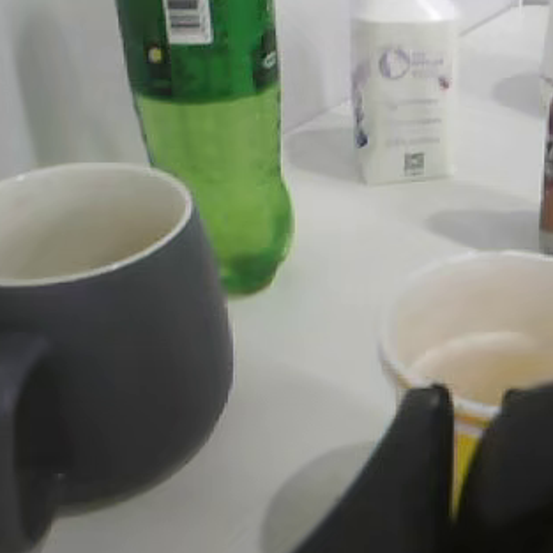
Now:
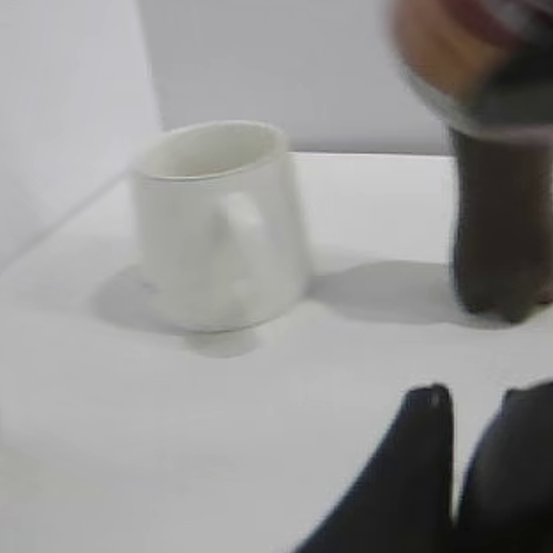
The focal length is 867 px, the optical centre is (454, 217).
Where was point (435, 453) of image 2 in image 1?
on the gripper
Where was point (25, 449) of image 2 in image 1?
[467, 167]
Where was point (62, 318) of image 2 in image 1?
[472, 98]
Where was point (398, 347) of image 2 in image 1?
out of view
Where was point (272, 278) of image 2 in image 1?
out of view
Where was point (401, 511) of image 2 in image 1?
on the gripper
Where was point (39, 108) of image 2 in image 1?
out of view
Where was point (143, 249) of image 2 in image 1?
out of view
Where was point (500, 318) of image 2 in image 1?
out of view
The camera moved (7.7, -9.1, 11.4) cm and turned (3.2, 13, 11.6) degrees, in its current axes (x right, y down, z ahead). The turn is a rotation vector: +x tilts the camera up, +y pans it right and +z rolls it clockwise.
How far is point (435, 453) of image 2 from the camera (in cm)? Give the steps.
In image 1: it moves with the camera, so can't triangulate
Depth by eye ≈ 9.6 cm
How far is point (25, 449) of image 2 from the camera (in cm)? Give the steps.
In image 1: (467, 167)
Lens distortion: too large to triangulate
Depth by eye ≈ 37.9 cm
